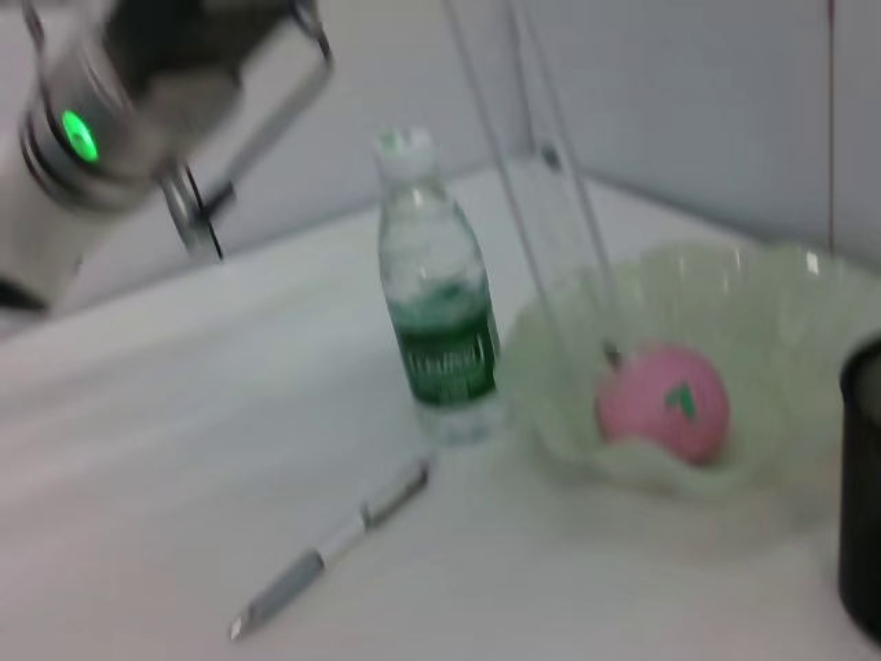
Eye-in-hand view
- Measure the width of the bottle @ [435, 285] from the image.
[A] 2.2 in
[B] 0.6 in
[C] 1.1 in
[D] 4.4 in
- [A]
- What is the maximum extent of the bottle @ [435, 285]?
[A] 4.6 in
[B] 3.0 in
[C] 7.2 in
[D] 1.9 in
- [C]
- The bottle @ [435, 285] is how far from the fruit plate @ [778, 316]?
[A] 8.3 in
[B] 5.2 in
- [A]
